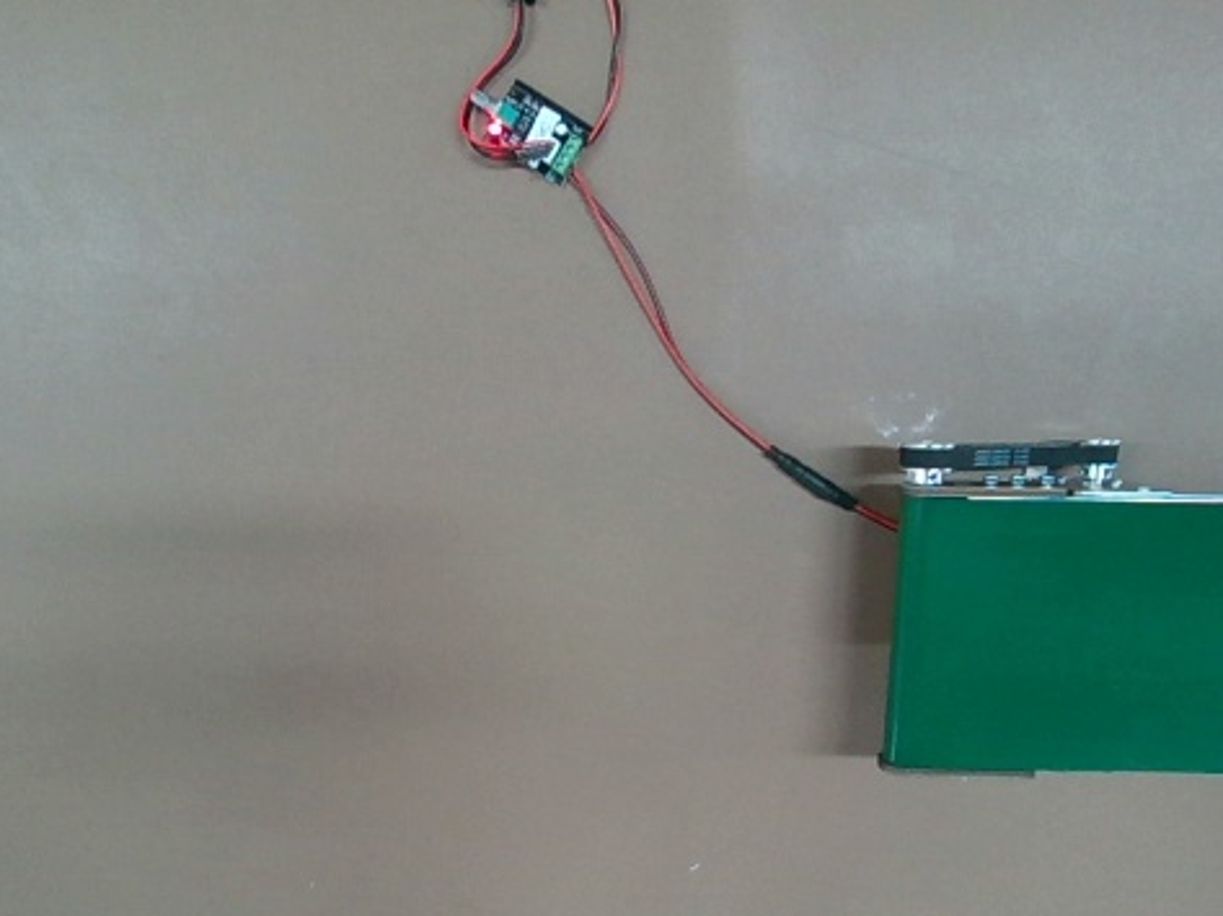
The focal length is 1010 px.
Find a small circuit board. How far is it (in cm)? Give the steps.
Location: (539, 128)
Opposite edges: (500, 109), (576, 157)
Span in the image = √((576 - 500)² + (157 - 109)²) = 90 px
Real span ≈ 4.8 cm
Depth = focal length · real span / span in the image = 1010 · 4.8 / 90 = 53.9 cm
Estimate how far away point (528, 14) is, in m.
0.530
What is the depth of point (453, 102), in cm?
54.3
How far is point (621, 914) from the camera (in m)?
0.649
